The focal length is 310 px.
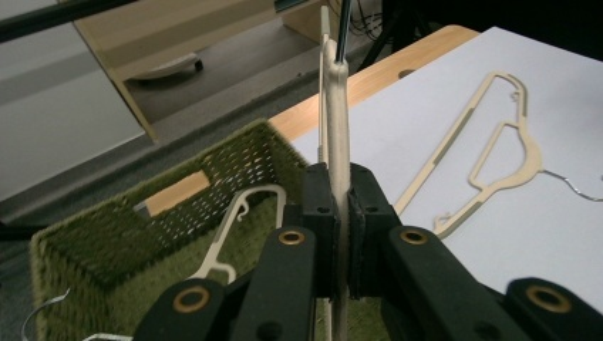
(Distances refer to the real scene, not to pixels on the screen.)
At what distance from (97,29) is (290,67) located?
95.6 cm

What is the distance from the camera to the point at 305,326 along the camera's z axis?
4.9cm

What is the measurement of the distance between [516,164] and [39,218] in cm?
163.0

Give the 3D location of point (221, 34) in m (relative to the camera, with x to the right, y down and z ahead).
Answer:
(-0.372, -0.624, 1.411)

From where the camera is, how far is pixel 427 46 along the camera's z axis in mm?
691

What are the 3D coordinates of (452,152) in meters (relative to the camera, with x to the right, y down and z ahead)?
(0.224, -0.026, 0.457)

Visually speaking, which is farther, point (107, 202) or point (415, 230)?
point (107, 202)

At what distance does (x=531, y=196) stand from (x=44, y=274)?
1.770 ft

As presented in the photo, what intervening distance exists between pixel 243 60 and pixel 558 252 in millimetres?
1852

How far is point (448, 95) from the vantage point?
542 millimetres

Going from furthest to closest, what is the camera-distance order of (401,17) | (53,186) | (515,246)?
(401,17)
(53,186)
(515,246)

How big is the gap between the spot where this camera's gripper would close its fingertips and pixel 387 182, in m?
0.34

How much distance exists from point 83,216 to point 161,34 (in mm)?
1208

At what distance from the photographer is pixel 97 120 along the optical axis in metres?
1.27

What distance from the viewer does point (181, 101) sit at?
1681mm

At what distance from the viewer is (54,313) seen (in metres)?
0.25

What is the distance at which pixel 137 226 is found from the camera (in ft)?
1.12

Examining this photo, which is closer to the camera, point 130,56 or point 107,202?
point 107,202

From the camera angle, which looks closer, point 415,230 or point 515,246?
point 415,230

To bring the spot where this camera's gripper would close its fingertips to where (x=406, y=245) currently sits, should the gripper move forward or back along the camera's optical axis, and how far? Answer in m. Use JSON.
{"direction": "back", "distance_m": 0.045}

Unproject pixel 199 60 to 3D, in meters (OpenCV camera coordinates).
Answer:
(-0.617, -0.665, 1.855)

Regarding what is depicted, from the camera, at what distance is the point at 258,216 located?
0.41 m

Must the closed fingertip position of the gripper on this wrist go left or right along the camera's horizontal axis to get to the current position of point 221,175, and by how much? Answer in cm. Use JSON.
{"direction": "left", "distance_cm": 10.7}

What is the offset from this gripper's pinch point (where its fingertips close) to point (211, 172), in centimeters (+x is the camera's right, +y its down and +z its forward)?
(-11.5, -0.5, 24.4)

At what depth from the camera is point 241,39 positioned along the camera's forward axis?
2.09 meters

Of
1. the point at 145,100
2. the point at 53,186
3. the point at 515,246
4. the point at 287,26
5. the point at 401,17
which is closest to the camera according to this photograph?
the point at 515,246

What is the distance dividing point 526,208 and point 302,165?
0.29 m
